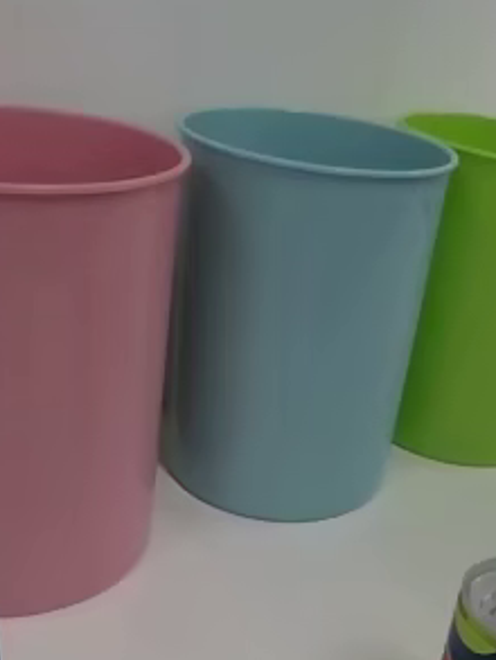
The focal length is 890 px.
**Question:** Which lies at the greater depth: the light blue bin at (294, 305) or the pink bin at (5, 343)? Use a full sentence.
**Answer:** Comparing how far the light blue bin at (294, 305) and the pink bin at (5, 343) are from the camera, the farther is the light blue bin.

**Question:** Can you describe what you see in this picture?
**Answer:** Three round open-topped bins in pink, light blue and green stand in a row on a white surface, with part of a drink can at the lower right.

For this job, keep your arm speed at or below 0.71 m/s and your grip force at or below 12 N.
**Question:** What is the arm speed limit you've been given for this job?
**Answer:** My arm speed limit is 0.71 m/s.

